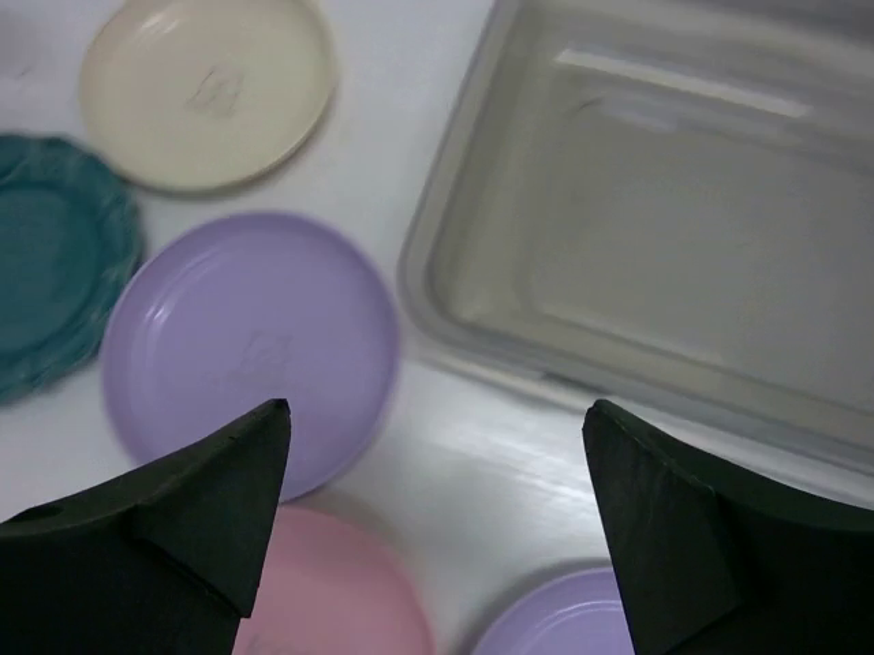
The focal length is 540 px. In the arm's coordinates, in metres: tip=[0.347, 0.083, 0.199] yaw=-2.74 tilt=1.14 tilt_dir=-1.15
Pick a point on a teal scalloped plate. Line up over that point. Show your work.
Teal scalloped plate: pixel (71, 244)
Where the gripper would land: (455, 459)
Error right in the image ≈ -0.281 m
Error up in the image ≈ 0.154 m
Image right, in the arm's axes = (cos(yaw), sin(yaw)) = (cos(-2.74), sin(-2.74)) = (-0.920, -0.391)
Image up, in the arm's axes = (-sin(yaw), cos(yaw)) = (0.391, -0.920)
Move = error right × image right + error up × image up = -0.281 × (-0.920, -0.391) + 0.154 × (0.391, -0.920) = (0.319, -0.032) m
New position = tip + move = (0.347, 0.083) + (0.319, -0.032) = (0.666, 0.051) m
Length of the move = √(0.319² + (-0.032)²) = 0.321 m
Already lined up (within 0.02 m)? 0.321 ≥ 0.02, so no
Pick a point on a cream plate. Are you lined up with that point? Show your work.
Cream plate: pixel (201, 92)
Where the gripper would land: (455, 459)
Error right in the image ≈ -0.199 m
Error up in the image ≈ 0.284 m
Image right, in the arm's axes = (cos(yaw), sin(yaw)) = (cos(-2.74), sin(-2.74)) = (-0.920, -0.391)
Image up, in the arm's axes = (-sin(yaw), cos(yaw)) = (0.391, -0.920)
Move = error right × image right + error up × image up = -0.199 × (-0.920, -0.391) + 0.284 × (0.391, -0.920) = (0.294, -0.183) m
New position = tip + move = (0.347, 0.083) + (0.294, -0.183) = (0.641, -0.100) m
Length of the move = √(0.294² + (-0.183)²) = 0.346 m
Lined up (within 0.02 m)? 0.346 ≥ 0.02, so no
